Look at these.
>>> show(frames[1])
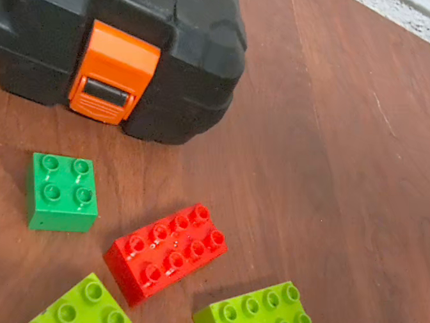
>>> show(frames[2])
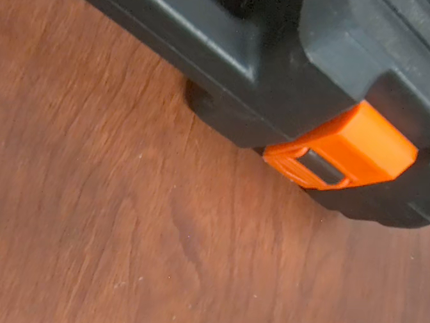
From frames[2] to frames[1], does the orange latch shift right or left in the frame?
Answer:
left
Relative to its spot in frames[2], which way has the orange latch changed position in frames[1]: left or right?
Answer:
left
